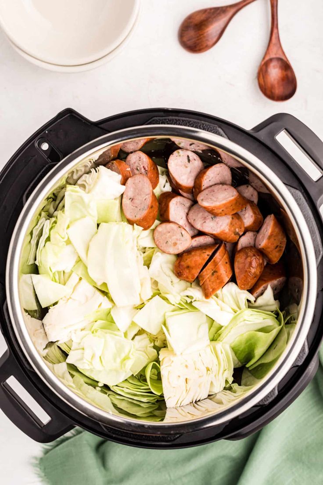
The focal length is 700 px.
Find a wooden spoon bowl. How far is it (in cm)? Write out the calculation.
Location: (277, 79)
Endpoints: (268, 59), (285, 100)
Size in the image = sqrt((285 - 268)**2 + (100 - 59)**2) = 44 px
Actual size ~ 4.0 cm
Depth = focal length * actual size / size in the image = 700 * 4.0 / 44 = 63.6 cm
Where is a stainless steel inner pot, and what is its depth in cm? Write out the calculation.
Location: (83, 166)
Endpoints: (20, 214), (306, 335)
Size in the image = sqrt((306 - 20)**2 + (335 - 214)**2) = 311 px
Actual size ~ 24.2 cm
Depth = focal length * actual size / size in the image = 700 * 24.2 / 311 = 54.5 cm
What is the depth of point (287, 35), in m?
0.633
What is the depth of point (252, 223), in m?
0.601
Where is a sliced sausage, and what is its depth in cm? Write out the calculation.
Location: (216, 224)
Endpoints: (187, 214), (242, 233)
Size in the image = sqrt((242 - 187)**2 + (233 - 214)**2) = 58 px
Actual size ~ 5.0 cm
Depth = focal length * actual size / size in the image = 700 * 5.0 / 58 = 60.3 cm
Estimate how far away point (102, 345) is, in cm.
60.1
